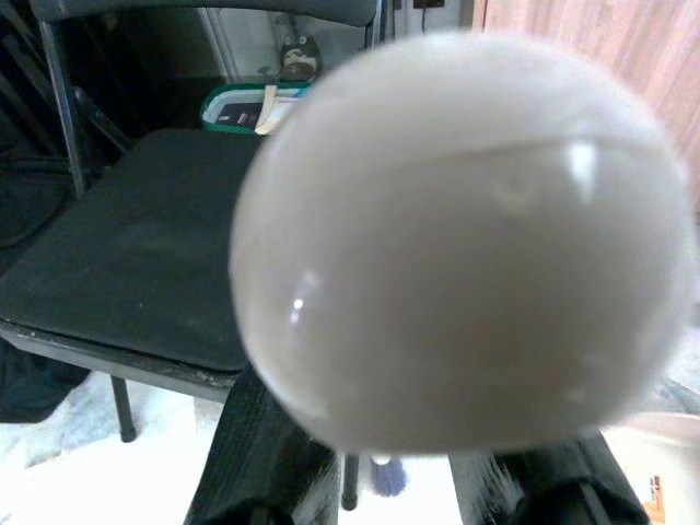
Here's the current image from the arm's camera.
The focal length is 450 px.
Q1. How much extra distance from the camera does the spot at pixel <111, 465> have compared with the spot at pixel <208, 364> in centimeters? Digits only.
A1. 34.9

Q2. Give me the direct distance from the spot at pixel <45, 329> to the spot at pixel <111, 465>. (in centimeters) Digits only.
A2. 41.8

Q3. What's the camera depth reading for the spot at pixel <553, 32> in centimeters? Digits only.
A3. 65.1

Q4. what depth is the spot at pixel <433, 506> at
(in centimeters) Digits only.
A4. 69.3

Q5. What is the depth value of the spot at pixel <579, 249> in centimeters? Digits only.
A5. 5.5

Q6. What is the depth value of the spot at pixel <45, 329> in centimeters? Digits only.
A6. 47.5

Q7. How much distance separates the camera from the spot at pixel <161, 286> in centimeters? Digits only.
A7. 49.1

Q8. Kindly provide the distance between the spot at pixel <433, 506> and the spot at pixel <208, 364>. (in centimeters) Digits only.
A8. 47.3

